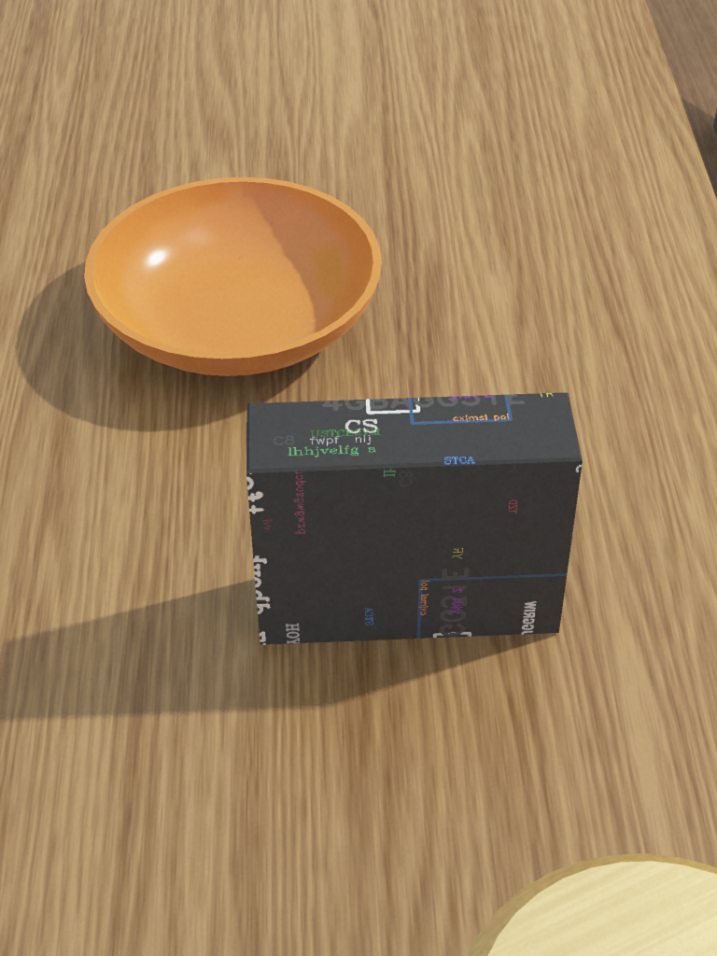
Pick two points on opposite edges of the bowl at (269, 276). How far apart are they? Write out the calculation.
Actual span ≈ 10.5 cm
Edges: (84, 276), (379, 276)
Apparent span = 379 − 84 = 295 px
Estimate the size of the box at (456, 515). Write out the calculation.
Actual span ≈ 9.0 cm
Edges: (250, 524), (575, 511)
Apparent span = √((575 − 250)² + (524 − 511)²) = 325 px
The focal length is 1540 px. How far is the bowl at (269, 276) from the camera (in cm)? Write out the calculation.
Depth = focal length × actual span ÷ apparent span = 1540 × 10.5 ÷ 295 = 54.8 cm
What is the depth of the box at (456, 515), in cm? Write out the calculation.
Depth = focal length × actual span ÷ apparent span = 1540 × 9.0 ÷ 325 = 42.6 cm
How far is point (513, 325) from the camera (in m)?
0.567
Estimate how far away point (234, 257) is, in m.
0.589
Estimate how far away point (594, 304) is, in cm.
57.5
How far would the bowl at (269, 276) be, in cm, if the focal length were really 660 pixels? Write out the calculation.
Depth = focal length × actual span ÷ apparent span = 660 × 10.5 ÷ 295 = 23.5 cm
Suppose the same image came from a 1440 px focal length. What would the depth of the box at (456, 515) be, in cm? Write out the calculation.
Depth = focal length × actual span ÷ apparent span = 1440 × 9.0 ÷ 325 = 39.9 cm
